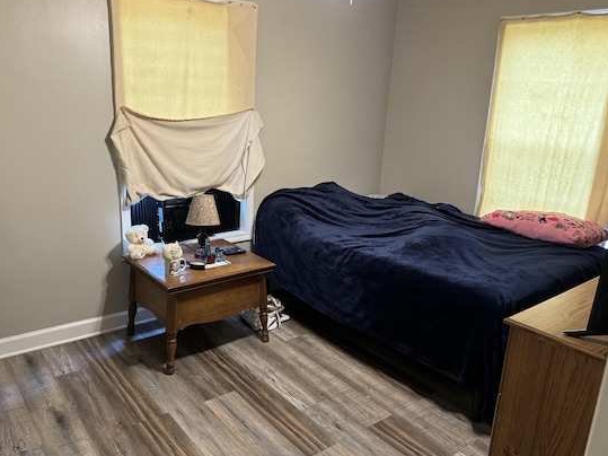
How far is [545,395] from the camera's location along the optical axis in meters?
1.32

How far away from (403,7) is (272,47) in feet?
4.29

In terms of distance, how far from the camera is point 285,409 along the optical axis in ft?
7.53

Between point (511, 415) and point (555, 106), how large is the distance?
245 cm

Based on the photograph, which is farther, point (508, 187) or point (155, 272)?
point (508, 187)

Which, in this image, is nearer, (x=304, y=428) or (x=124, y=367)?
(x=304, y=428)

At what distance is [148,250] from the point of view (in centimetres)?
284

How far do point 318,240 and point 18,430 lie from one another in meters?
1.80

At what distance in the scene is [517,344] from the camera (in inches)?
53.3

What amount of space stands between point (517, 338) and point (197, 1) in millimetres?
2508

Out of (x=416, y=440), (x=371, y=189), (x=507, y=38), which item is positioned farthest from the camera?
(x=371, y=189)

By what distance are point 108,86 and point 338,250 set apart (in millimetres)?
1582

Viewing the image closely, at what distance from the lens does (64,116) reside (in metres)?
2.54

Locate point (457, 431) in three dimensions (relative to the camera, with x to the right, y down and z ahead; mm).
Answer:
(699, 930, 2207)

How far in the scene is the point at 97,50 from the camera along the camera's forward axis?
2.57 metres

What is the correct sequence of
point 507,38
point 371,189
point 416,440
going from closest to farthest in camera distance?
1. point 416,440
2. point 507,38
3. point 371,189

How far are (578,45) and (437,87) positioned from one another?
1.00m

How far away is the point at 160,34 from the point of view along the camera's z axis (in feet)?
8.96

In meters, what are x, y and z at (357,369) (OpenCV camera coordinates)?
(0.30, 0.79, 2.69)

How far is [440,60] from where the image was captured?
3.75m

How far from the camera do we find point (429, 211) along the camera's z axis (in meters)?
3.41

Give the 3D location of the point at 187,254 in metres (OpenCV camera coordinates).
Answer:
(-0.72, 0.16, 2.94)
